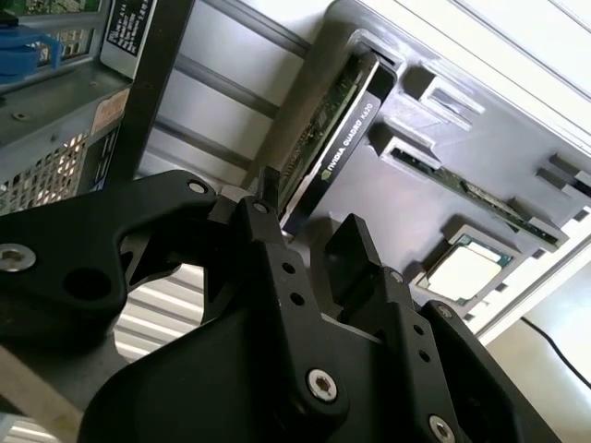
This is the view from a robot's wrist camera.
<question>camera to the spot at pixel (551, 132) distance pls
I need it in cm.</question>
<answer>about 22.5cm</answer>
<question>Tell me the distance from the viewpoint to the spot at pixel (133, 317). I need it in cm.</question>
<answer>about 31.3cm</answer>
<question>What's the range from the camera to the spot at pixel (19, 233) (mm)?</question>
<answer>about 65mm</answer>
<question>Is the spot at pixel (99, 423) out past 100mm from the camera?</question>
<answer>no</answer>
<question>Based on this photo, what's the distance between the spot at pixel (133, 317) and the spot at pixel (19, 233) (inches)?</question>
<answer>about 10.9in</answer>
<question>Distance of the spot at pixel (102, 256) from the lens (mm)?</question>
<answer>about 69mm</answer>
